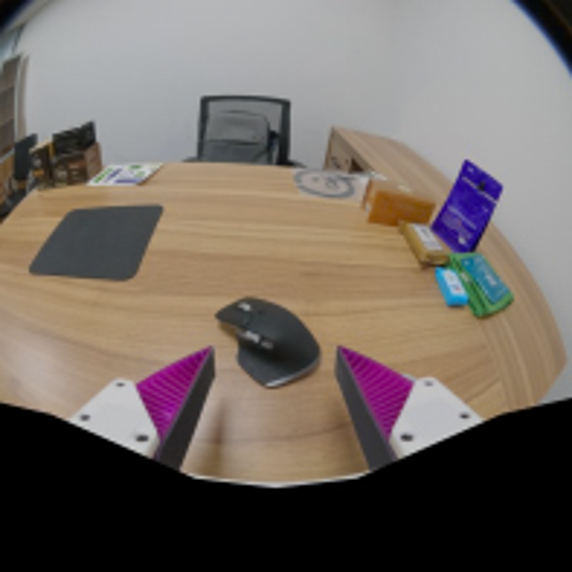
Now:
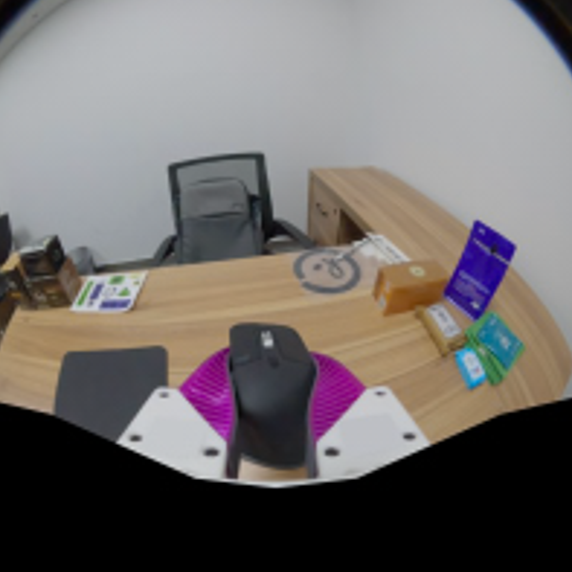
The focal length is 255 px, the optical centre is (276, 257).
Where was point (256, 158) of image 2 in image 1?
[283, 104]
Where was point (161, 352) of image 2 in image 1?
[157, 209]
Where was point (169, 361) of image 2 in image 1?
[163, 215]
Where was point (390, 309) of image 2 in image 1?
[375, 217]
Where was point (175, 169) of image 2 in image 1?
[207, 102]
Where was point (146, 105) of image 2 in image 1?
[190, 50]
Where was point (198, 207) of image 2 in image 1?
[222, 132]
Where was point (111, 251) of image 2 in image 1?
hidden
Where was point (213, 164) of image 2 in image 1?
[242, 101]
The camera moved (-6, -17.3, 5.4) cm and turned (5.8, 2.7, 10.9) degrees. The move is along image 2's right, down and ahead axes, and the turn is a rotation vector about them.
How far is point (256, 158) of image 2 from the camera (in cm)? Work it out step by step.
Same point in image 1: (283, 104)
Lens distortion: too large to triangulate
Depth ≈ 106.1 cm
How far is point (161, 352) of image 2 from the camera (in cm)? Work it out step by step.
Same point in image 1: (157, 209)
Lens distortion: too large to triangulate
Depth ≈ 40.0 cm
